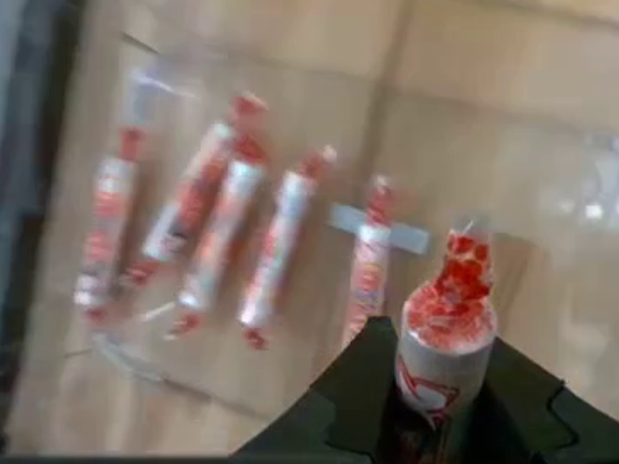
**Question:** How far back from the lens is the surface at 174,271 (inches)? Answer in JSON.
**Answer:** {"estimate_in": 9}

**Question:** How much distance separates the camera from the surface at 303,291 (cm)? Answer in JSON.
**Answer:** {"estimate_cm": 22}

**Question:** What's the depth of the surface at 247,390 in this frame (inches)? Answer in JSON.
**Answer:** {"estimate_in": 9}

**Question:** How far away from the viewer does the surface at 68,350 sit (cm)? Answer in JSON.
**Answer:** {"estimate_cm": 26}

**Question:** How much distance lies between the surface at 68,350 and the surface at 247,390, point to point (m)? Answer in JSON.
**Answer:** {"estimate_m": 0.09}

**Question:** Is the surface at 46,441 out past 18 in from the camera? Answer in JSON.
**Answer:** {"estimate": false}

